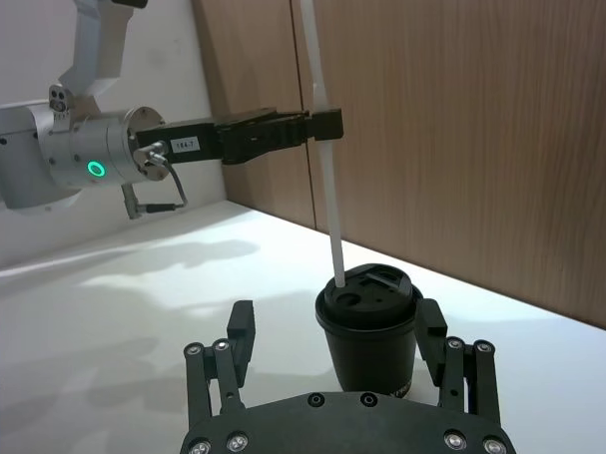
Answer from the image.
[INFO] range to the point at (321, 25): 0.579 m
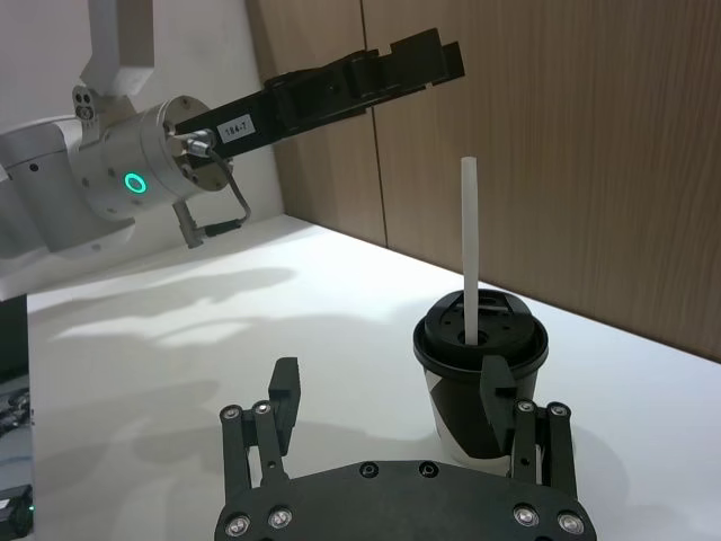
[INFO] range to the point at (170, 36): 0.773 m
